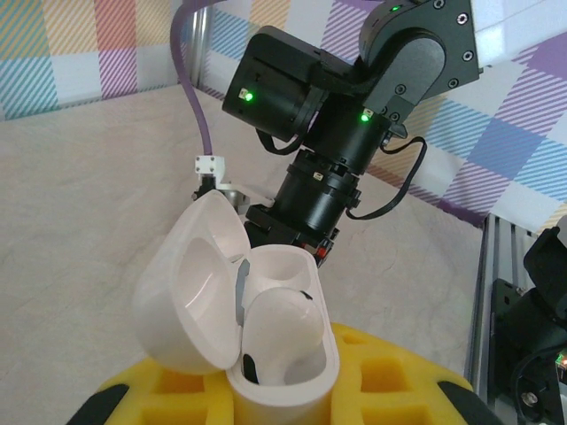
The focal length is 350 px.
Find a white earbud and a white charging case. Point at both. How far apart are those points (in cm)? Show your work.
White earbud: pixel (284, 328), depth ≈ 5.9 cm
White charging case: pixel (190, 266), depth ≈ 6.6 cm
Gap in the image plane ≈ 2.0 cm
Depth gap = 6.6 - 5.9 = 0.7 cm
Distance = √(gap in the image plane² + depth gap²) = √(2.0² + 0.7²) = 2.1 cm
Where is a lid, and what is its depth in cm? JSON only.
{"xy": [186, 325], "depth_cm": 5.0}
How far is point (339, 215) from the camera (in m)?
0.28
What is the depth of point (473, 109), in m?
0.61
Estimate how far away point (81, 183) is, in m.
0.46
